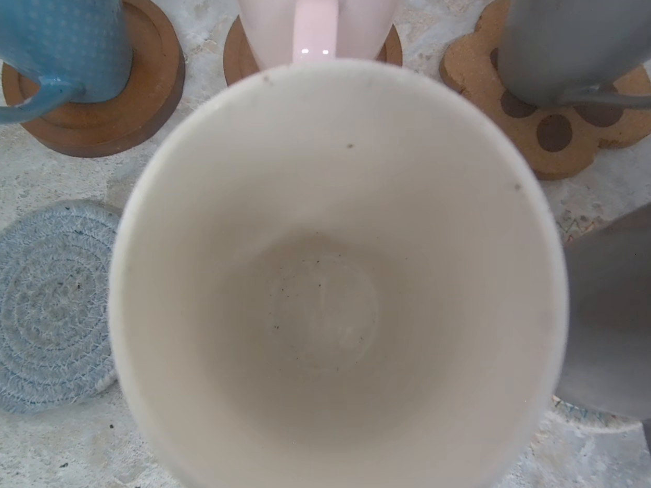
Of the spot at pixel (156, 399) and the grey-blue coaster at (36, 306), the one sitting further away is the grey-blue coaster at (36, 306).
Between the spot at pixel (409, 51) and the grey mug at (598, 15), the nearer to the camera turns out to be the grey mug at (598, 15).
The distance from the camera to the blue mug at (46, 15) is 6 in.
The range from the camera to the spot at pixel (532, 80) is 8 in.
